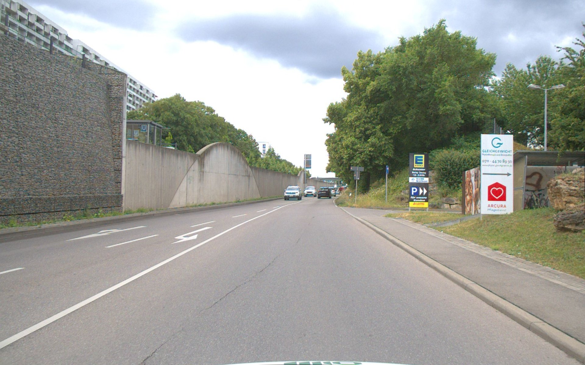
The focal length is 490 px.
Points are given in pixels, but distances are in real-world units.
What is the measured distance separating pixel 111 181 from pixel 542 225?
1679 cm

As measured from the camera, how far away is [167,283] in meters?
7.69

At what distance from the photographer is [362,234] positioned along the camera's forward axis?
15265mm

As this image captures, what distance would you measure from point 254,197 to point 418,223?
1319 inches

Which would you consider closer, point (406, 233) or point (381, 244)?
point (381, 244)

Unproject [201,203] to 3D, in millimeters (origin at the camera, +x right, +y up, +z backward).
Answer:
(-6421, -1521, -32990)

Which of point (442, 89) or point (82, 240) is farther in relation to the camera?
point (442, 89)

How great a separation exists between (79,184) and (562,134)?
1738 cm

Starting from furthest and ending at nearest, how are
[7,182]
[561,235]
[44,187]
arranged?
[44,187], [7,182], [561,235]

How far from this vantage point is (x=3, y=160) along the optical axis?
14.9 m

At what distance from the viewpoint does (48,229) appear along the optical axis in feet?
49.9

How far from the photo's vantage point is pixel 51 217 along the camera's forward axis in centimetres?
1665

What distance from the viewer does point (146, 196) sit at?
2433 cm

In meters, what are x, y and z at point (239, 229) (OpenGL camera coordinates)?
(-1.97, -1.63, -16.91)

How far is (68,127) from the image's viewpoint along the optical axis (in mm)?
18426

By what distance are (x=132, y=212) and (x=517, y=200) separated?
641 inches

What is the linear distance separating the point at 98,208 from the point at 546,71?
42.7 metres

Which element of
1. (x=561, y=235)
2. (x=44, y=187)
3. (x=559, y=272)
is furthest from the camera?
(x=44, y=187)

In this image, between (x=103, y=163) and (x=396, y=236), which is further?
(x=103, y=163)

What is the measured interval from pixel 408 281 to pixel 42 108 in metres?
14.4

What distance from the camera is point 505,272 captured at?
8131 millimetres

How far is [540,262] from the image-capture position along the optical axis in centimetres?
927

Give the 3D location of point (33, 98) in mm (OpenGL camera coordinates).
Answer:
(-8897, 2600, -16563)
